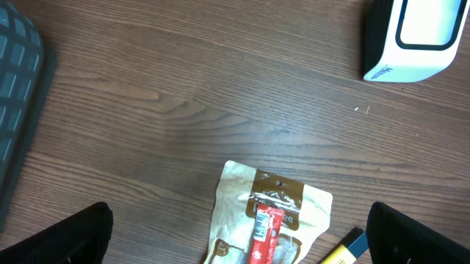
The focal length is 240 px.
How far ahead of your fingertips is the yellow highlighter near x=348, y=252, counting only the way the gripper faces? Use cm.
14.1 centimeters.
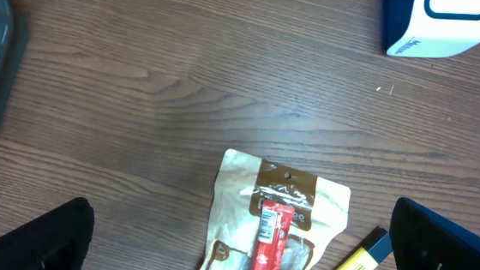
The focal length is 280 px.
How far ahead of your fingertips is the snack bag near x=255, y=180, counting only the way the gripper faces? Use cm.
18.1 centimeters.
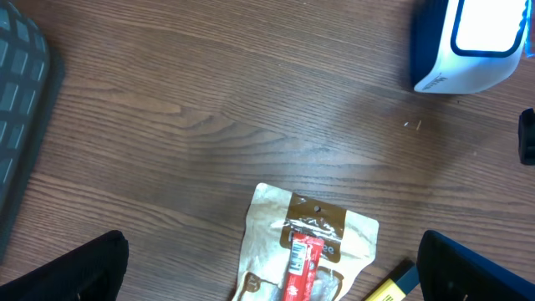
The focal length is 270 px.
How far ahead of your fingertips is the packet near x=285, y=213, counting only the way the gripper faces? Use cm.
18.1 centimeters.
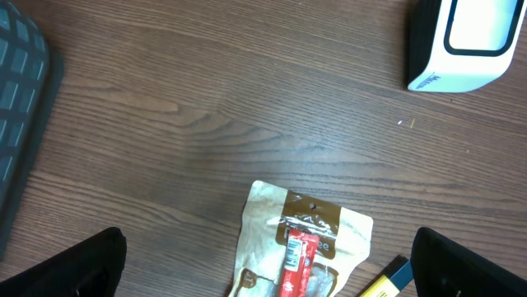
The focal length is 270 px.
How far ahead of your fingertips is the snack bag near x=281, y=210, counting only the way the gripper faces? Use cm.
18.1 centimeters.
